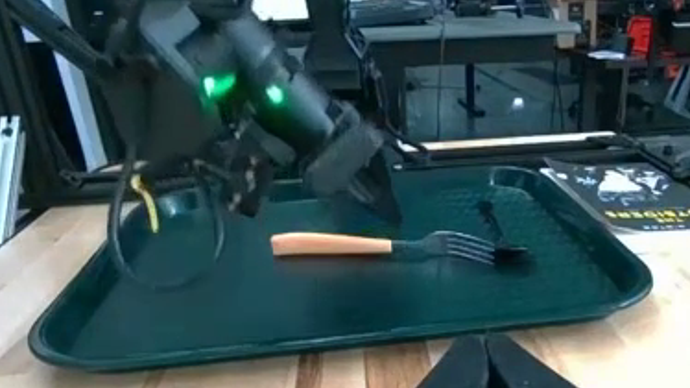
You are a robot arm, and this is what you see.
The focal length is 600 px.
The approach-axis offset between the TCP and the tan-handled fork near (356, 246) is 16 in.
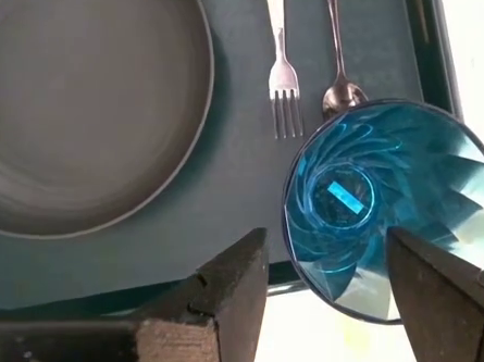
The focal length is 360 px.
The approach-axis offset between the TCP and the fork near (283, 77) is 9 in.
